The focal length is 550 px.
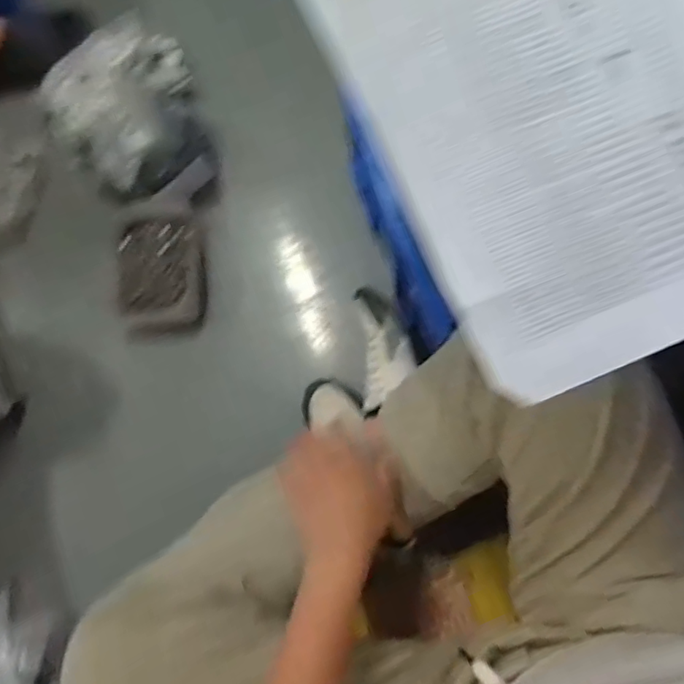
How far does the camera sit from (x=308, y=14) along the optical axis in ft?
0.935

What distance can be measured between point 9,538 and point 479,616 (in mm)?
635

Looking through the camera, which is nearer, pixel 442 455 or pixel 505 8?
pixel 505 8

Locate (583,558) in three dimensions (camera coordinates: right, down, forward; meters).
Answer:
(0.189, 0.161, 0.448)

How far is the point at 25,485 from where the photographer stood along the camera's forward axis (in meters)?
0.847

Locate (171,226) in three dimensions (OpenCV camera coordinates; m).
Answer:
(-0.272, -0.195, 0.879)

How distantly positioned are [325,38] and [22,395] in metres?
0.780

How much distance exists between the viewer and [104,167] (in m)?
0.857

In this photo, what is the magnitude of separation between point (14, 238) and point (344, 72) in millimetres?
810

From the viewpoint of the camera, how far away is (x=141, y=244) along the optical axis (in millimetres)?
882

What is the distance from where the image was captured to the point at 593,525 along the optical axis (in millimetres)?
436

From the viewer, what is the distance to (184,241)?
870 mm

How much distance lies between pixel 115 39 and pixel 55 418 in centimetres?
66.0

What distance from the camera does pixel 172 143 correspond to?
32.97 inches

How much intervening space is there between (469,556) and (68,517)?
57.3 centimetres

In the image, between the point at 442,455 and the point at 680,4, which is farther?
the point at 442,455

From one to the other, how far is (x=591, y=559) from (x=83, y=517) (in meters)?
0.722

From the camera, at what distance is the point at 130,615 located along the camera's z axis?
0.521 meters

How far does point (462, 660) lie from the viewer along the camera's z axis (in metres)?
0.500

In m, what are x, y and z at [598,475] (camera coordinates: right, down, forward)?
(0.191, 0.093, 0.418)

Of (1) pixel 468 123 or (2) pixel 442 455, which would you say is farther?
(2) pixel 442 455
